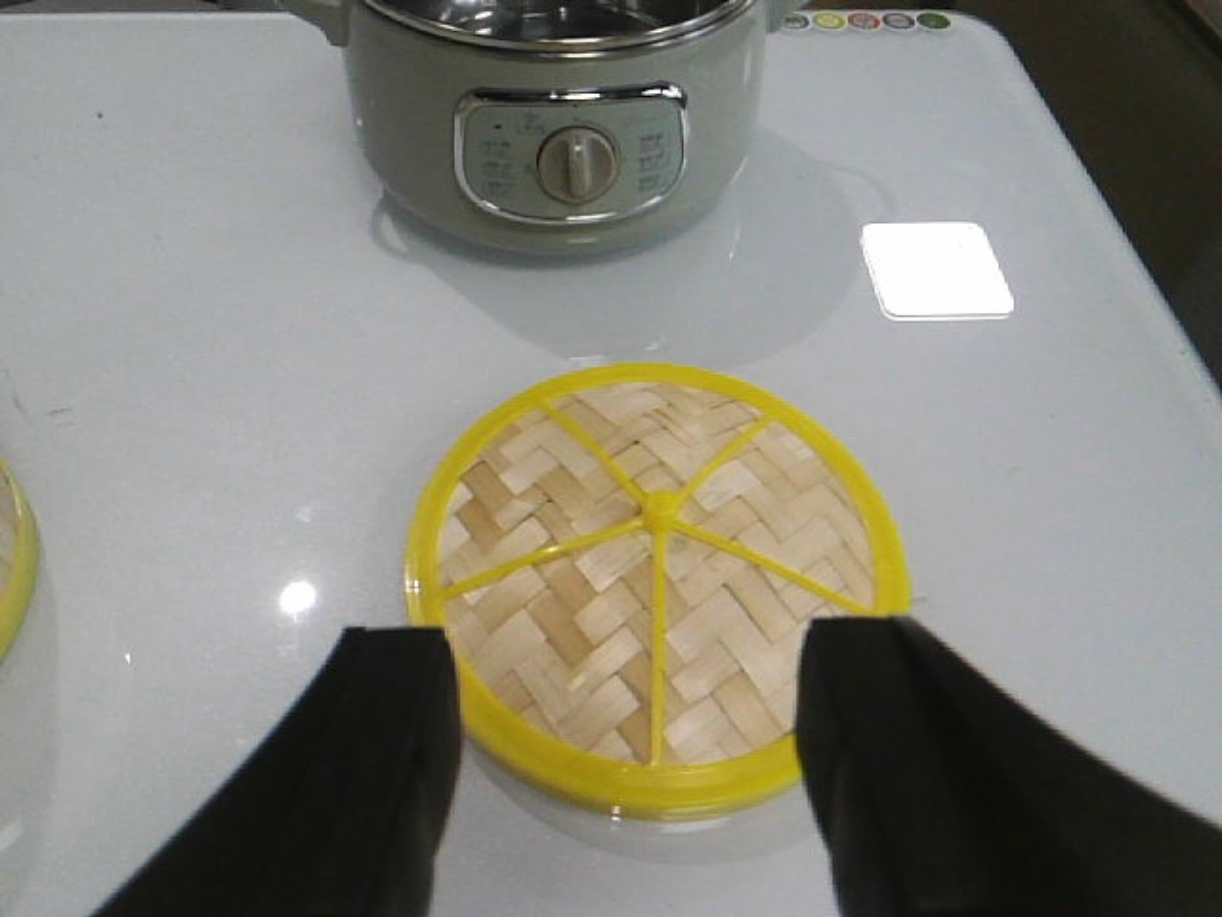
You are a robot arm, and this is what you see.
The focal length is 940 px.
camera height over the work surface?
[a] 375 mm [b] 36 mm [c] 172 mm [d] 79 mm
[a] 375 mm
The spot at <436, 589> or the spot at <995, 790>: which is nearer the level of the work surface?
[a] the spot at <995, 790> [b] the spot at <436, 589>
[b] the spot at <436, 589>
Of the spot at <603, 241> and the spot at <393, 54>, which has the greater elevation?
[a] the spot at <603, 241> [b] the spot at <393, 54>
[b] the spot at <393, 54>
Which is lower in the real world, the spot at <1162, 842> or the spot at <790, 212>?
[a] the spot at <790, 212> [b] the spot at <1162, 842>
[a] the spot at <790, 212>
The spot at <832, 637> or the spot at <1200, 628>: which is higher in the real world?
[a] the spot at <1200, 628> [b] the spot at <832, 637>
[b] the spot at <832, 637>
